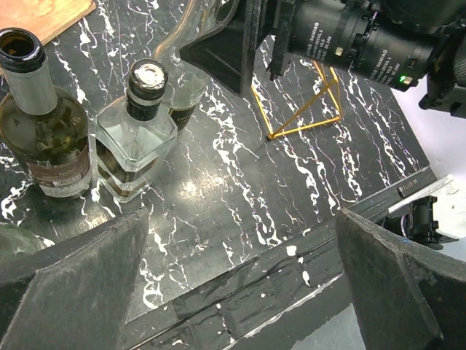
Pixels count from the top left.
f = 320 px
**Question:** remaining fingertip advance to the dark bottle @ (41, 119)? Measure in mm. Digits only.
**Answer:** 123

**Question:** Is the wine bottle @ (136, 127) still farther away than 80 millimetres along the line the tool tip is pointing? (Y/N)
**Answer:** Y

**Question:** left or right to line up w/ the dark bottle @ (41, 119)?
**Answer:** left

